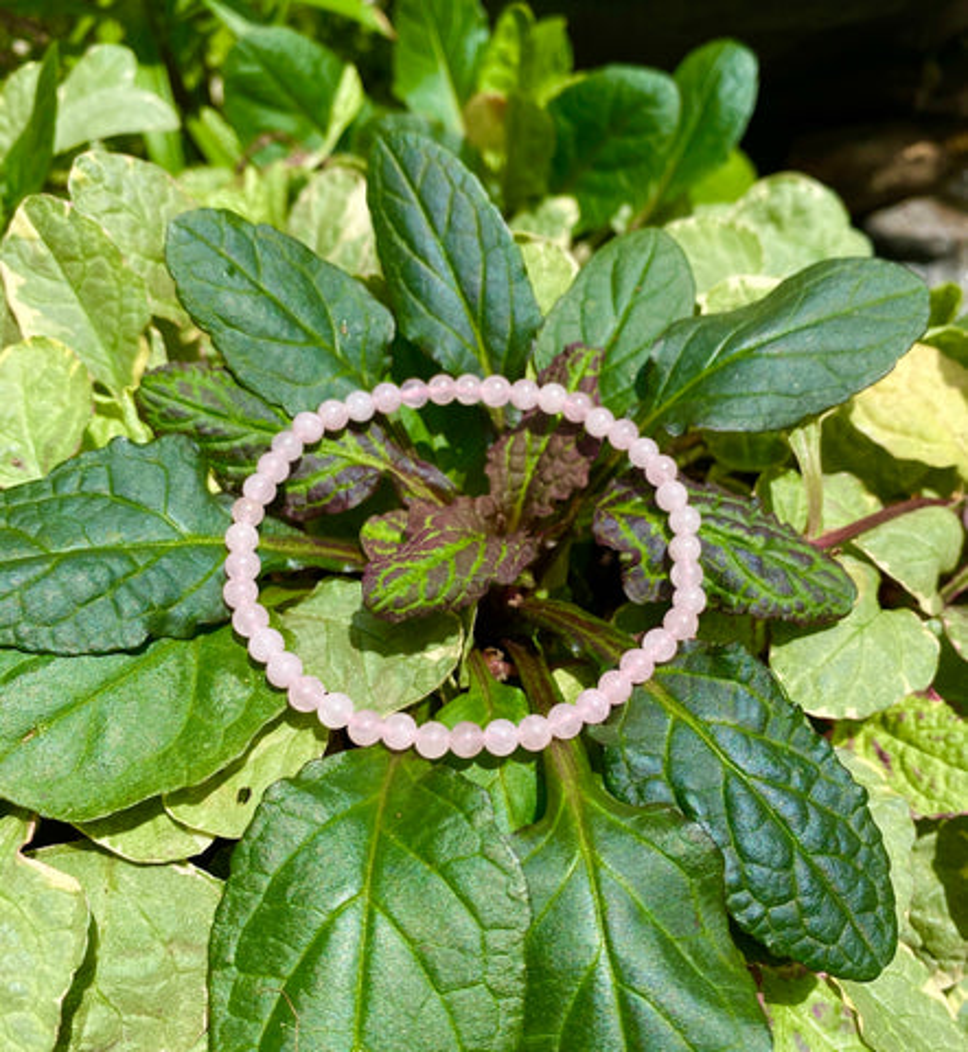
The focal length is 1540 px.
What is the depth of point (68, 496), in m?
0.212
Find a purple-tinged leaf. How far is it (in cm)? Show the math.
Pixel: (726, 557)
Edges: (596, 513), (853, 597)
Span in pixels = √((853 − 596)² + (597 − 513)²) = 270 px
True span ≈ 3.8 cm
Depth = focal length × true span ÷ span in pixels = 1540 × 3.8 ÷ 270 = 21.7 cm
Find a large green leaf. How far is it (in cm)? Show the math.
Pixel: (763, 809)
Edges: (662, 673), (881, 967)
Span in pixels = √((881 − 662)² + (967 − 673)²) = 367 px
True span ≈ 4.8 cm
Depth = focal length × true span ÷ span in pixels = 1540 × 4.8 ÷ 367 = 20.1 cm
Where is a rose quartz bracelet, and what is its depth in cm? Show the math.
Pixel: (434, 730)
Edges: (228, 568), (701, 573)
Span in pixels = √((701 − 228)² + (573 − 568)²) = 473 px
True span ≈ 6.6 cm
Depth = focal length × true span ÷ span in pixels = 1540 × 6.6 ÷ 473 = 21.5 cm
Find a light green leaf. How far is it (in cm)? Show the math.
Pixel: (371, 647)
Edges: (281, 616), (450, 673)
Span in pixels = √((450 − 281)² + (673 − 616)²) = 178 px
True span ≈ 2.5 cm
Depth = focal length × true span ÷ span in pixels = 1540 × 2.5 ÷ 178 = 21.6 cm
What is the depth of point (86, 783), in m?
0.199
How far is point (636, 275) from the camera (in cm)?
23.8
